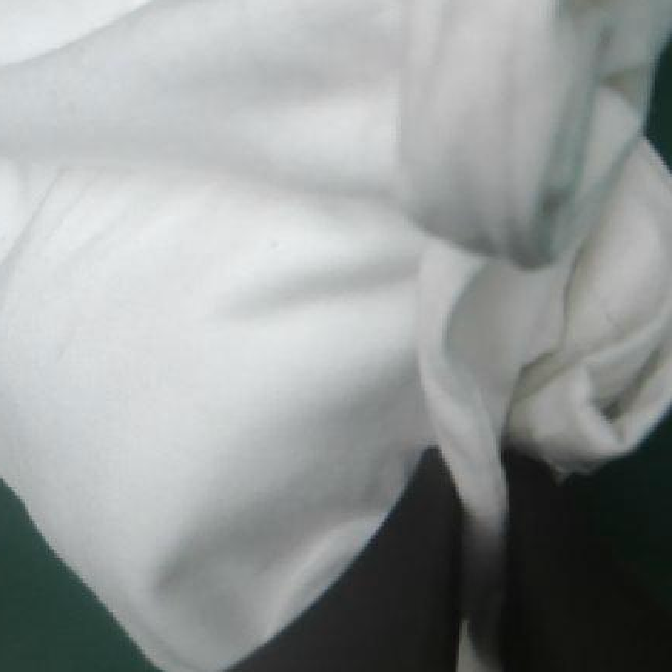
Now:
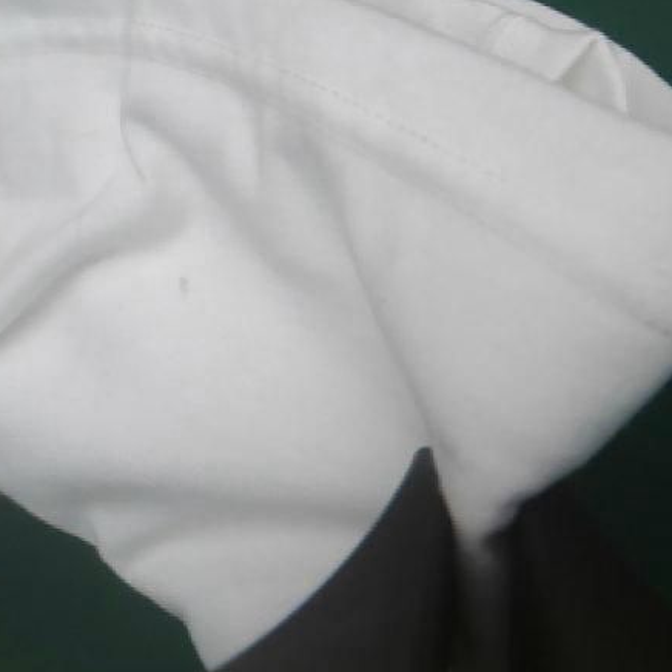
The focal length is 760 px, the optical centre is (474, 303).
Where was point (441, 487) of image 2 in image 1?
on the gripper
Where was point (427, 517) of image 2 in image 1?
on the gripper
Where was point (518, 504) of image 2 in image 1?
on the gripper
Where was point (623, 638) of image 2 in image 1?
on the gripper
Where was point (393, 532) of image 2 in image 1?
on the gripper
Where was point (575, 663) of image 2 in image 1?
on the gripper
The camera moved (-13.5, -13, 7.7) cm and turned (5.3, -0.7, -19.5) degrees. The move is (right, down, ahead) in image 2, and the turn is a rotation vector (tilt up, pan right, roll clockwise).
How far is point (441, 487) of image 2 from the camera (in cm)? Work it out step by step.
Same point in image 1: it moves with the camera, so can't triangulate
Depth by eye ≈ 10.3 cm
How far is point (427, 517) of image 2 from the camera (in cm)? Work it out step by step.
Same point in image 1: it moves with the camera, so can't triangulate
Depth by eye ≈ 9.4 cm
